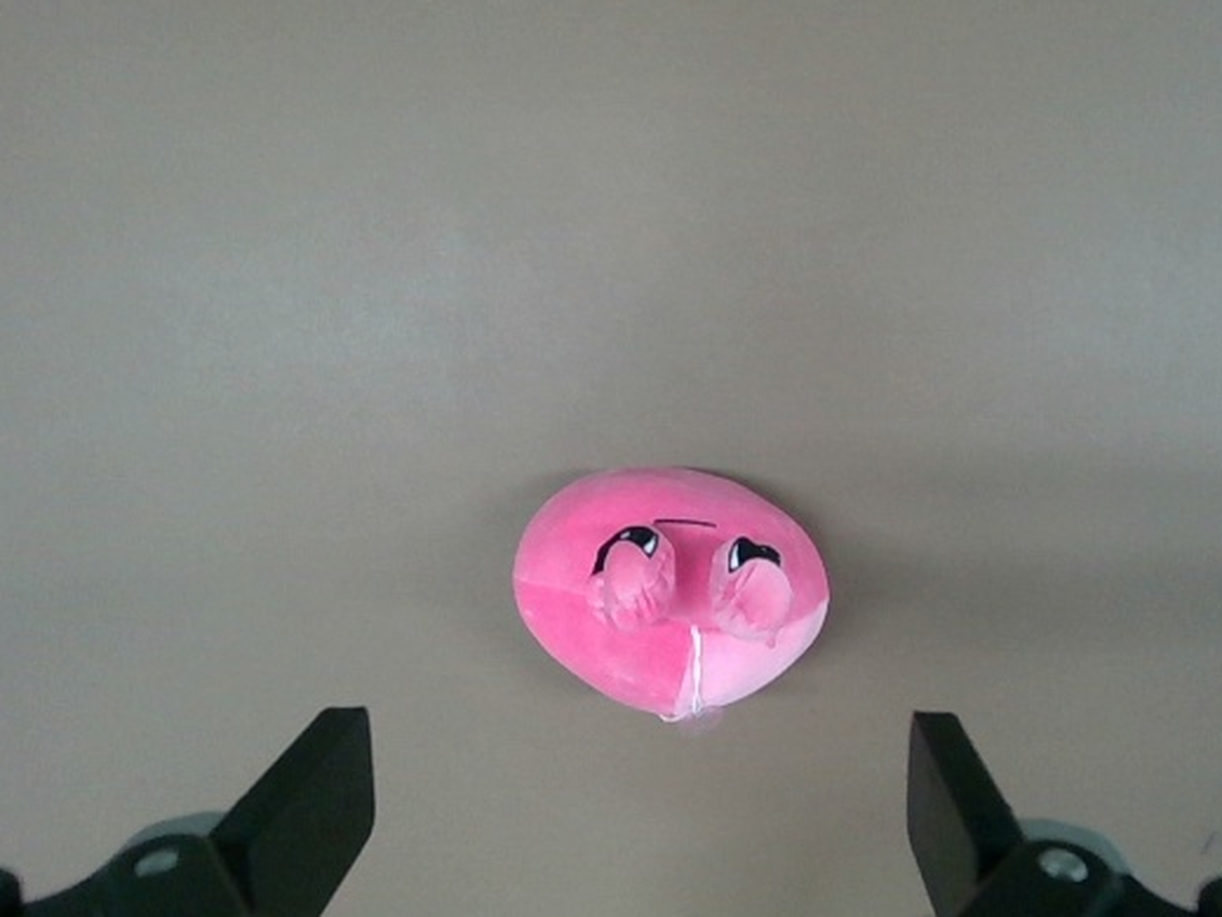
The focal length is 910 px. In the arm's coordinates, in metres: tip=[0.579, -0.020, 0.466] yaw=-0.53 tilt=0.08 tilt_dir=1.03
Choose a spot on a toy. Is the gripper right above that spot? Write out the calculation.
Toy: pixel (668, 586)
Spot straight below the gripper: (681, 531)
Error right in the image ~ -0.007 m
Error up in the image ~ -0.027 m
Image right, in the arm's axes = (cos(yaw), sin(yaw)) = (cos(-0.53), sin(-0.53)) = (0.863, -0.506)
Image up, in the arm's axes = (-sin(yaw), cos(yaw)) = (0.506, 0.863)
Move = error right * image right + error up * image up = -0.007 * (0.863, -0.506) + (-0.027) * (0.506, 0.863) = (-0.020, -0.020) m
Target = tip + move = (0.579, -0.020) + (-0.020, -0.020) = (0.559, -0.040) m
Length of the move = sqrt((-0.020)**2 + (-0.020)**2) = 0.028 m
Lined up (within 0.02 m)? 0.028 >= 0.02, so no
